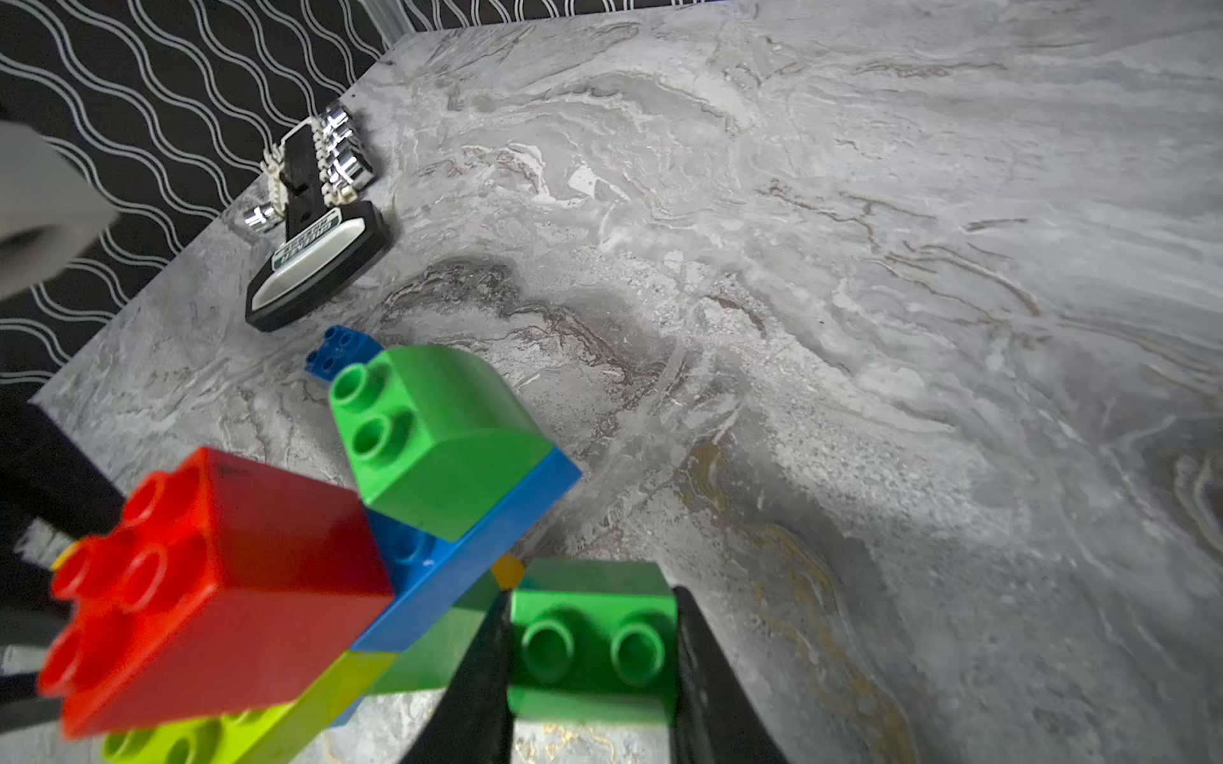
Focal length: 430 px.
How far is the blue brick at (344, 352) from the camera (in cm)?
22.9
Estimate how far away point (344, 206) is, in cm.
37.4
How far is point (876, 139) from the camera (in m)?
0.247
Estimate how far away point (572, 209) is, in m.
0.303
